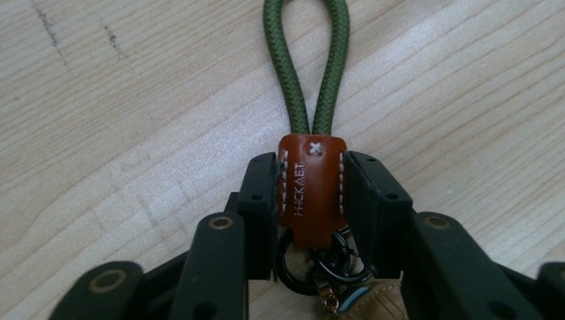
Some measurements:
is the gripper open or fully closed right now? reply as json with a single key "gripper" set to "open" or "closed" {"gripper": "open"}
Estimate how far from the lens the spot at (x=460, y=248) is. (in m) The depth is 0.06 metres.
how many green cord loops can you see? there is one green cord loop.
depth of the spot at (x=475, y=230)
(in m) About 0.11 metres from the camera.
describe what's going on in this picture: a black two-fingered gripper is reaching down around a keychain-like item on a light wood-grain surface. the item has a looped green braided cord, a brown leather piece with white stitching and lettering, and dark metal rings at the bottom. part of something tan or brown shows below the rings.
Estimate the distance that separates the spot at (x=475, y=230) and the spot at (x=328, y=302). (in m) Roughly 0.07 metres.
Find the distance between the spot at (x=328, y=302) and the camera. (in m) It's about 0.09 metres away.
